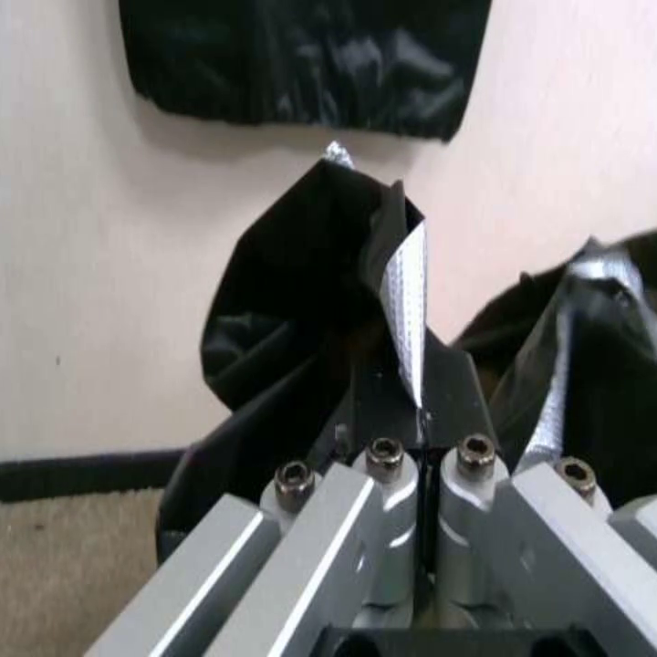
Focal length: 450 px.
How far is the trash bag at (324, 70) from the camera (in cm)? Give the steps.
Physical span ~ 29.9 cm
Edges: (129, 70), (474, 70)
Apparent span = 474 - 129 = 345 px
Distance = focal length * physical span / apparent span = 450 * 29.9 / 345 = 39.0 cm
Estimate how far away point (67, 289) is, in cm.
44.4
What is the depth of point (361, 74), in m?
0.391
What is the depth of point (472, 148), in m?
0.503
